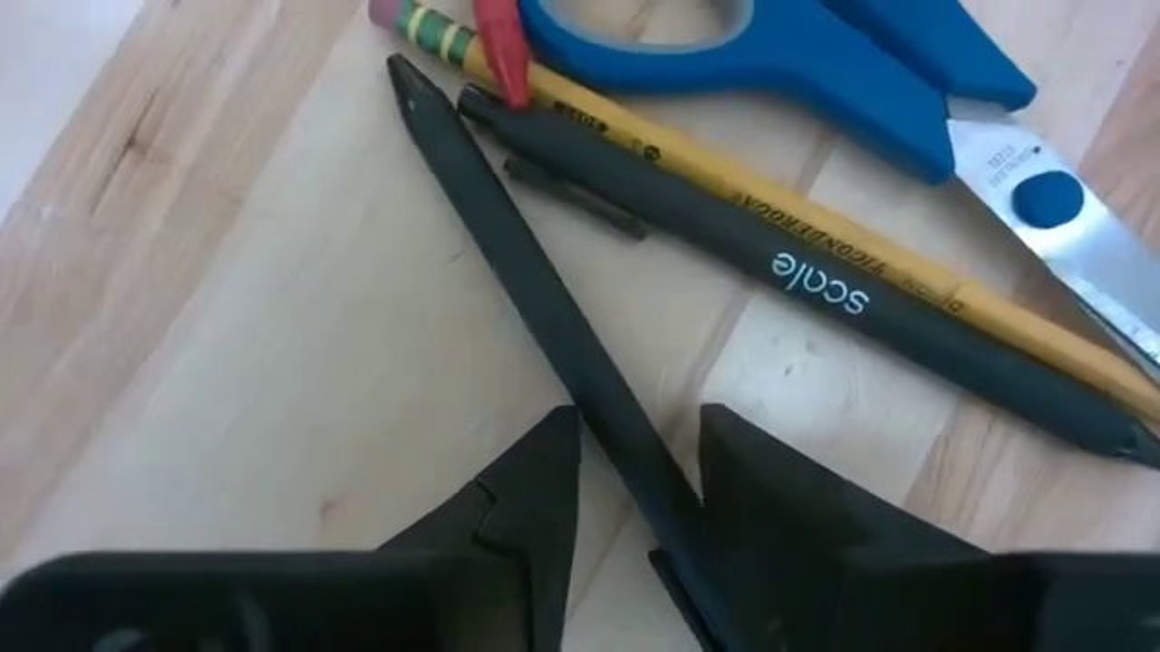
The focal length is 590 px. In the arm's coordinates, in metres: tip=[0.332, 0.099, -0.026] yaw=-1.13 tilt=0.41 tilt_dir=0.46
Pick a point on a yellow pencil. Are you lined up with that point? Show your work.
Yellow pencil: at (727, 182)
Spot straight below the gripper: (639, 431)
Offset right in the picture ≈ 0.013 m
Offset up in the picture ≈ 0.041 m
Picture right, in the arm's axes = (cos(yaw), sin(yaw)) = (cos(-1.13), sin(-1.13)) = (0.427, -0.904)
Picture up, in the arm's axes = (-sin(yaw), cos(yaw)) = (0.904, 0.427)
Move = offset right × picture right + offset up × picture up = 0.013 × (0.427, -0.904) + 0.041 × (0.904, 0.427) = (0.043, 0.006) m
New position = tip + move = (0.332, 0.099) + (0.043, 0.006) = (0.375, 0.105) m
Length of the move = √(0.043² + 0.006²) = 0.043 m
Lined up (within 0.02 m)? 0.043 ≥ 0.02, so no
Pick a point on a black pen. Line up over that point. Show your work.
Black pen: at (818, 297)
Spot straight below the gripper: (639, 431)
Offset right in the picture ≈ 0.028 m
Offset up in the picture ≈ 0.023 m
Picture right, in the arm's axes = (cos(yaw), sin(yaw)) = (cos(-1.13), sin(-1.13)) = (0.427, -0.904)
Picture up, in the arm's axes = (-sin(yaw), cos(yaw)) = (0.904, 0.427)
Move = offset right × picture right + offset up × picture up = 0.028 × (0.427, -0.904) + 0.023 × (0.904, 0.427) = (0.033, -0.015) m
New position = tip + move = (0.332, 0.099) + (0.033, -0.015) = (0.365, 0.084) m
Length of the move = √(0.033² + (-0.015)²) = 0.036 m
Lined up before moving (within 0.02 m)? 0.036 ≥ 0.02, so no
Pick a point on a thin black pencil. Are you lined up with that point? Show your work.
Thin black pencil: at (526, 297)
Spot straight below the gripper: (639, 431)
Offset right in the picture ≈ -0.019 m
Offset up in the picture ≈ 0.022 m
Picture right, in the arm's axes = (cos(yaw), sin(yaw)) = (cos(-1.13), sin(-1.13)) = (0.427, -0.904)
Picture up, in the arm's axes = (-sin(yaw), cos(yaw)) = (0.904, 0.427)
Move = offset right × picture right + offset up × picture up = -0.019 × (0.427, -0.904) + 0.022 × (0.904, 0.427) = (0.012, 0.027) m
New position = tip + move = (0.332, 0.099) + (0.012, 0.027) = (0.344, 0.126) m
Length of the move = √(0.012² + 0.027²) = 0.030 m
Lined up (within 0.02 m)? 0.030 ≥ 0.02, so no
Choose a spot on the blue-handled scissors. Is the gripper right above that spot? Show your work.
Blue-handled scissors: at (852, 73)
Spot straight below the gripper: (639, 431)
Offset right in the picture ≈ 0.034 m
Offset up in the picture ≈ 0.059 m
Picture right, in the arm's axes = (cos(yaw), sin(yaw)) = (cos(-1.13), sin(-1.13)) = (0.427, -0.904)
Picture up, in the arm's axes = (-sin(yaw), cos(yaw)) = (0.904, 0.427)
Move = offset right × picture right + offset up × picture up = 0.034 × (0.427, -0.904) + 0.059 × (0.904, 0.427) = (0.068, -0.006) m
New position = tip + move = (0.332, 0.099) + (0.068, -0.006) = (0.400, 0.093) m
Length of the move = √(0.068² + (-0.006)²) = 0.068 m
Lined up (within 0.02 m)? 0.068 ≥ 0.02, so no
